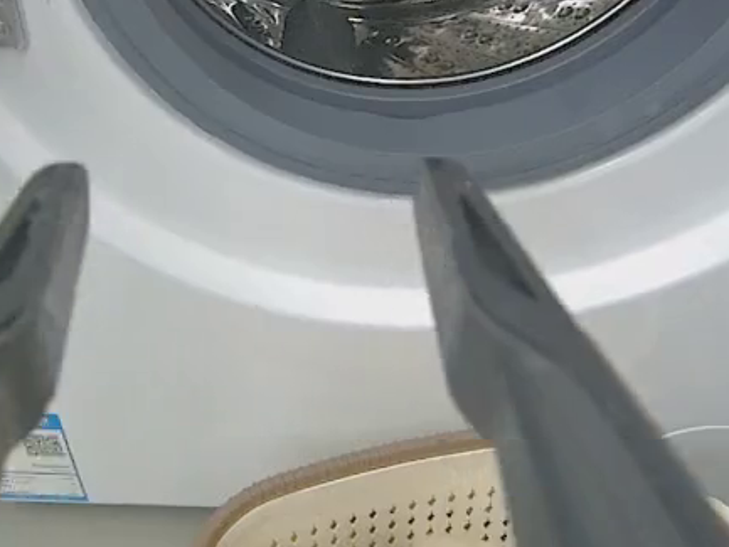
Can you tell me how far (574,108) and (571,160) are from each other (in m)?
0.026

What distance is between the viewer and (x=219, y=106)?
394 mm

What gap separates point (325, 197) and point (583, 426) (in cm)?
37.4

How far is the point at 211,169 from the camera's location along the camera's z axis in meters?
0.421

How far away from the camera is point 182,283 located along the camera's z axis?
452mm

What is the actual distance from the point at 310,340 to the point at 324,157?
119mm

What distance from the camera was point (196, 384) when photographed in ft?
1.690

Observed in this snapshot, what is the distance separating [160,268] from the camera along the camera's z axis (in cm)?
44.5

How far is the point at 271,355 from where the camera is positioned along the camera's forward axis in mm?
496

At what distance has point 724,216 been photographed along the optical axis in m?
0.444

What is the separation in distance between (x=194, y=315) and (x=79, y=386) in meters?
0.106

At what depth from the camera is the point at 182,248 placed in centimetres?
45.1

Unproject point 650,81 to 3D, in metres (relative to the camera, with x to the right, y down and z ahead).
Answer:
(0.135, -0.091, 0.397)

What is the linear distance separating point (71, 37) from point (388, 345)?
0.246 meters

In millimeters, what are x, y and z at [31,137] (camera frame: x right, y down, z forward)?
(-171, -67, 398)

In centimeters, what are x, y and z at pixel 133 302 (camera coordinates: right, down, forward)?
(-13.2, 1.7, 46.1)

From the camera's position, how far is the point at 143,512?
0.645m
